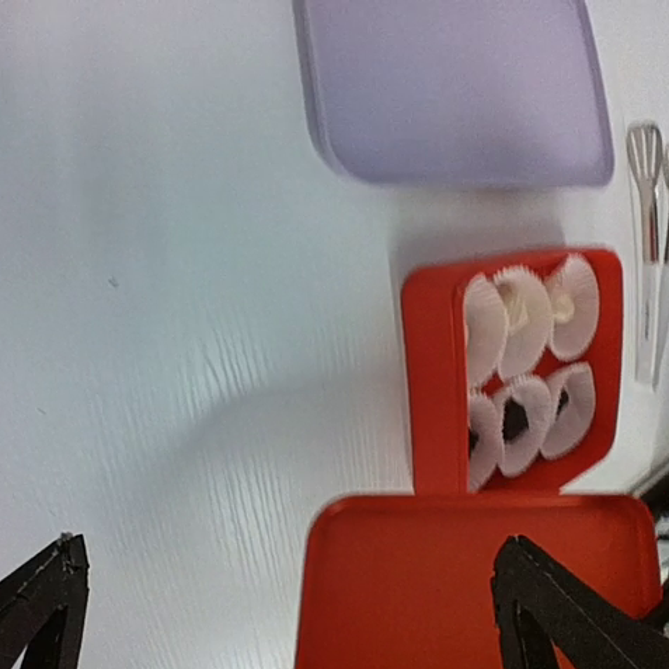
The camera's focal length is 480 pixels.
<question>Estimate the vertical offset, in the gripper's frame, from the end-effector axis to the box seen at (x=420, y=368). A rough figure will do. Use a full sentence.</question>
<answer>For the arm to point straight at the box seen at (x=420, y=368), its up/down shift in the end effector's frame is 0.06 m down.</answer>
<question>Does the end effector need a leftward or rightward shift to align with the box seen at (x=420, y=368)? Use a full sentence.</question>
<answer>Relative to the gripper, the box seen at (x=420, y=368) is on the right.</answer>
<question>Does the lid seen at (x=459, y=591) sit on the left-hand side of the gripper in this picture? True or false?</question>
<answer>false</answer>
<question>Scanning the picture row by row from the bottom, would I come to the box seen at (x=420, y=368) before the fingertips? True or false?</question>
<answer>False.</answer>
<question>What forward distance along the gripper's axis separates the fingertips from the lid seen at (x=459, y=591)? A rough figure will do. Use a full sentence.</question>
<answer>For the fingertips to be even with the lid seen at (x=459, y=591), the arm must advance 0.05 m.</answer>
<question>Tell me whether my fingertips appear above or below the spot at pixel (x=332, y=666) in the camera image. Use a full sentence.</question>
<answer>In the camera image, the fingertips are above the spot at pixel (x=332, y=666).</answer>
